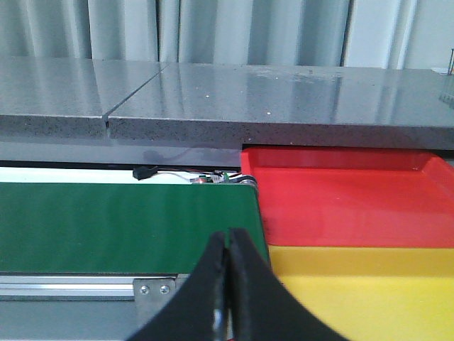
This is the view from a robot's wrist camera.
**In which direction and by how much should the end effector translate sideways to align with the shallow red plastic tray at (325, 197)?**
0.144 meters right

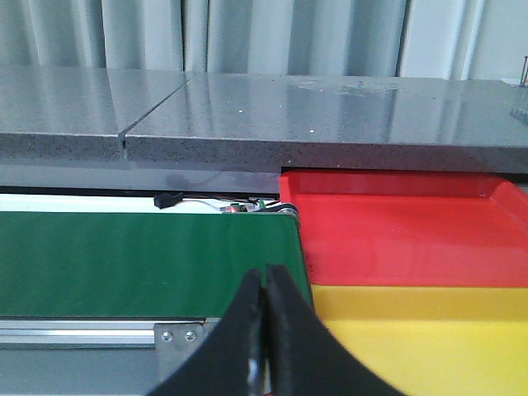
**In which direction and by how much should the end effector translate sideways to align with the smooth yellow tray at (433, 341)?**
0.144 meters right

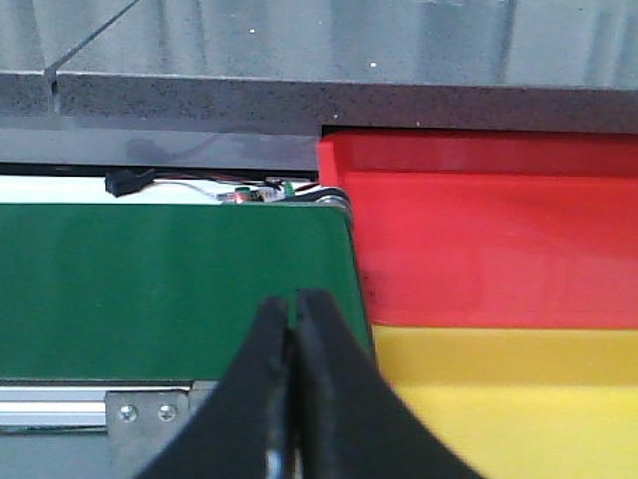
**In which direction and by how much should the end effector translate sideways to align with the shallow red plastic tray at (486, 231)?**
0.143 meters right

